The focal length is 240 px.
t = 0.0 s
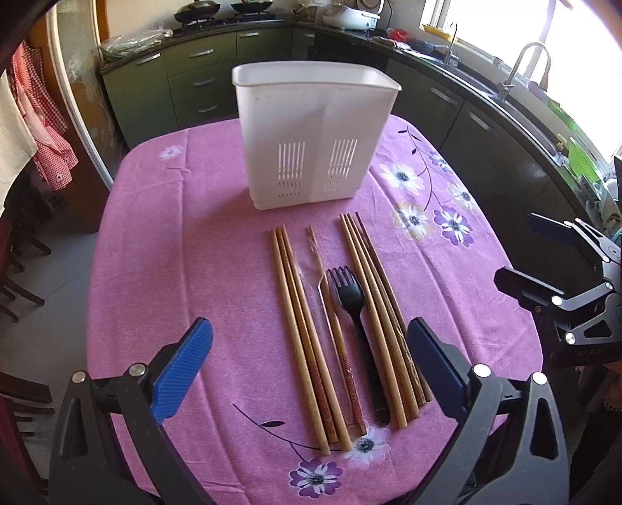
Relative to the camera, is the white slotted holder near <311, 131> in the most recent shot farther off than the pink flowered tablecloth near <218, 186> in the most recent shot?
no

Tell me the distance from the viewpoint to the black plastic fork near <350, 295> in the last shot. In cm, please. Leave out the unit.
22.3

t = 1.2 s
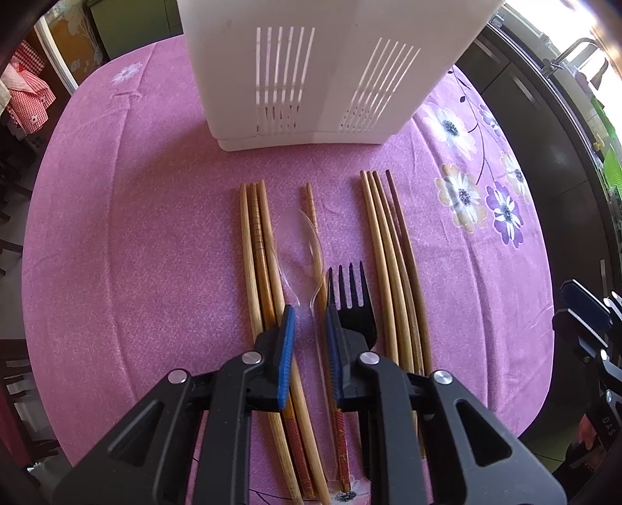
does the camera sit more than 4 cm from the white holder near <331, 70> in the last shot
yes

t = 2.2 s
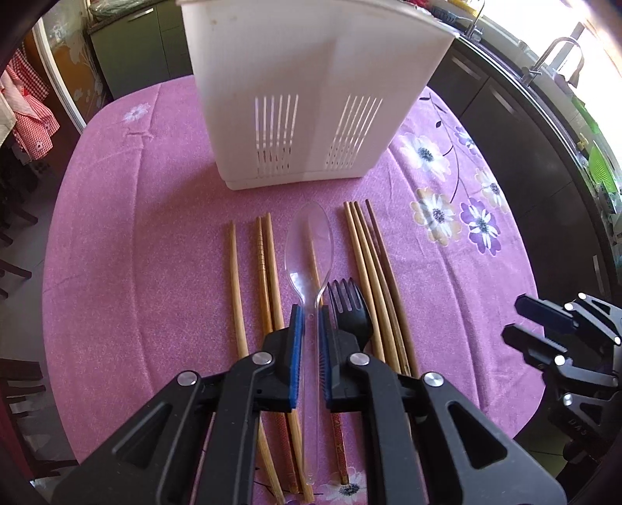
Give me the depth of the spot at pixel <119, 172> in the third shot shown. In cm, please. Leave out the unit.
18.1

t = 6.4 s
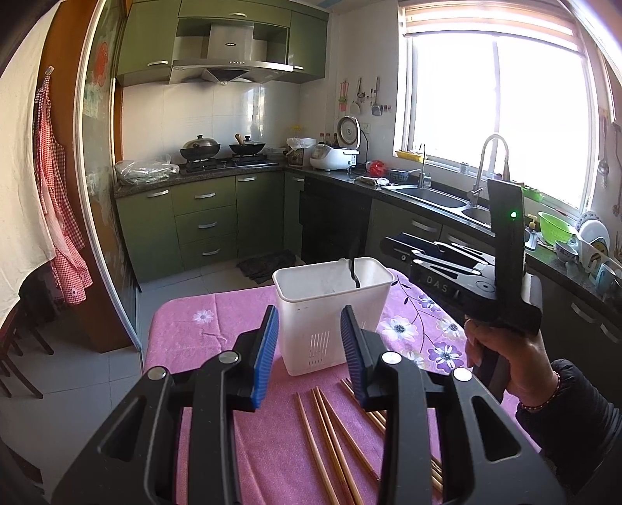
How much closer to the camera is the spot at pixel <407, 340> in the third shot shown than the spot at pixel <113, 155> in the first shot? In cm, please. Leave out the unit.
77.1

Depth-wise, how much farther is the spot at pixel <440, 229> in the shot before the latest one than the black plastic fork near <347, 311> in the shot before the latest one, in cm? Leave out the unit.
4.4

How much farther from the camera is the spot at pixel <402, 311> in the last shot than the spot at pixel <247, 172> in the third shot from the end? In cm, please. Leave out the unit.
30.9

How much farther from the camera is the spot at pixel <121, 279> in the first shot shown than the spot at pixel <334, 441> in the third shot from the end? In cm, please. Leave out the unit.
9.2

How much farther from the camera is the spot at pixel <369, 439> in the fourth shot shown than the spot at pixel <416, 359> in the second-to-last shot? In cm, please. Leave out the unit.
6.6

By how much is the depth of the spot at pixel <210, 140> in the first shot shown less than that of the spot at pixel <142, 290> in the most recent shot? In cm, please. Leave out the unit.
115.8

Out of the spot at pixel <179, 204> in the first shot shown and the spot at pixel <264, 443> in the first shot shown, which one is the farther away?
spot at pixel <179, 204> in the first shot shown

